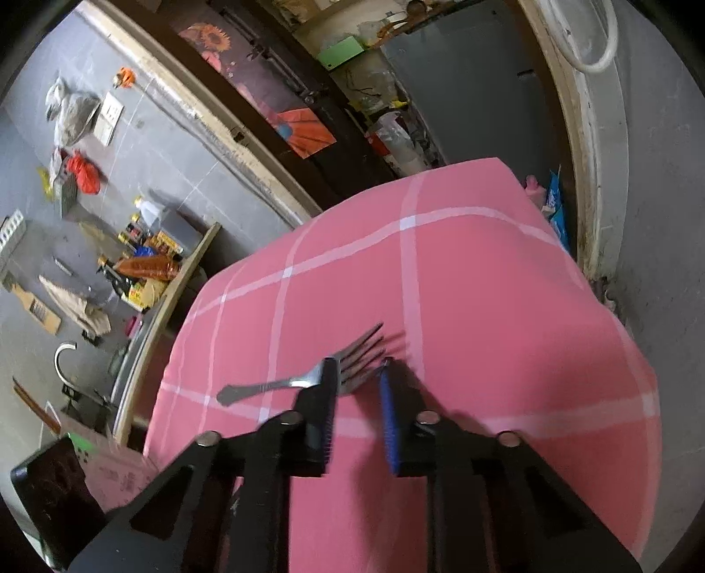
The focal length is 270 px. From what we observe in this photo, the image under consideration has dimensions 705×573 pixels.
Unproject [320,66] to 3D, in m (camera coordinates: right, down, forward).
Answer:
(-0.181, -1.250, 1.061)

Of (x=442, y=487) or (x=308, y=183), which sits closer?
(x=442, y=487)

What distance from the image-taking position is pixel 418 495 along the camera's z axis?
74 millimetres

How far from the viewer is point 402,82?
0.63 metres

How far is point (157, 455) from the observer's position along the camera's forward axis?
0.719 ft

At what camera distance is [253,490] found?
48mm

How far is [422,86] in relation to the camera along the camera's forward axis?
0.61 meters

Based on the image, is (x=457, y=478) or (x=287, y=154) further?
(x=287, y=154)

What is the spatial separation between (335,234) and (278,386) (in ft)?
0.33

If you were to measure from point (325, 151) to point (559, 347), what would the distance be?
1350mm

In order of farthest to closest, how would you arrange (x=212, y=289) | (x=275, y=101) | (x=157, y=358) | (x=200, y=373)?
1. (x=275, y=101)
2. (x=157, y=358)
3. (x=212, y=289)
4. (x=200, y=373)

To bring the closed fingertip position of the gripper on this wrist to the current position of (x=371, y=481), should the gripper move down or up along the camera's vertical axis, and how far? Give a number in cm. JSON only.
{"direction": "down", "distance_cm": 3.4}

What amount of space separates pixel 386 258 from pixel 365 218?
0.04 m

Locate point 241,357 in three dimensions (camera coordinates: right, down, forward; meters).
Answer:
(-0.084, 0.044, 0.186)

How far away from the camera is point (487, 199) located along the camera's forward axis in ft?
0.38

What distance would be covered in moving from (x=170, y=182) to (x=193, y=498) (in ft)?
2.61

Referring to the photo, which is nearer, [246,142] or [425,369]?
[425,369]

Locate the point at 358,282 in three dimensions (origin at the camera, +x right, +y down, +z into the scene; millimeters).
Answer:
(2, -8, 140)

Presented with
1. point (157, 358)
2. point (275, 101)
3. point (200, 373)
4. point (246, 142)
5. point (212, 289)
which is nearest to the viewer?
point (200, 373)

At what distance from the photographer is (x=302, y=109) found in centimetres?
104.5

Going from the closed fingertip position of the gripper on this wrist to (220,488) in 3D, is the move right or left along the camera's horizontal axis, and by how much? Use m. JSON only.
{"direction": "left", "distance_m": 0.037}

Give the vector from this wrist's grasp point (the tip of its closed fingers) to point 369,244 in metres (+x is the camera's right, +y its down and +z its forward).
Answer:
(0.007, -0.066, 0.018)

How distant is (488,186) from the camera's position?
12.5cm

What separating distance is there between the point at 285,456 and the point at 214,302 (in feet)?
0.80

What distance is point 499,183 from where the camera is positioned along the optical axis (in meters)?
0.13

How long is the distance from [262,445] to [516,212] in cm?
13.6

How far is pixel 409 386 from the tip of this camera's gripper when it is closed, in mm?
43
